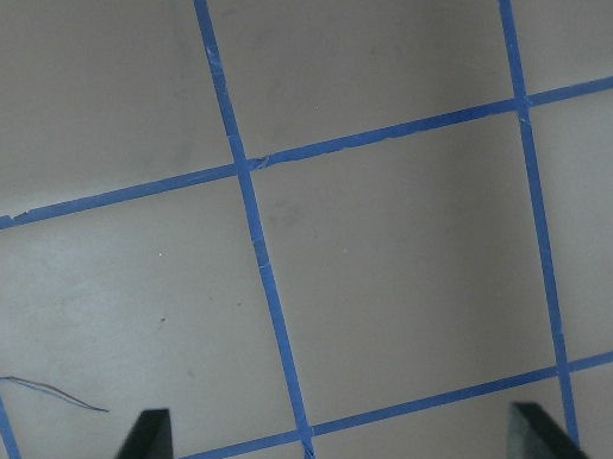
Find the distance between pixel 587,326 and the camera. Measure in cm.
About 50.0 cm from the camera.
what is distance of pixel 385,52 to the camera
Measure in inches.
I'd say 17.6 in.
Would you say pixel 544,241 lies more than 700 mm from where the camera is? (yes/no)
no
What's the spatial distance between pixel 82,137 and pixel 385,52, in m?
Approximately 0.252 m.
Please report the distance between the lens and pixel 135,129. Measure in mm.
Close to 439 mm.
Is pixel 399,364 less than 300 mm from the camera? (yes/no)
no
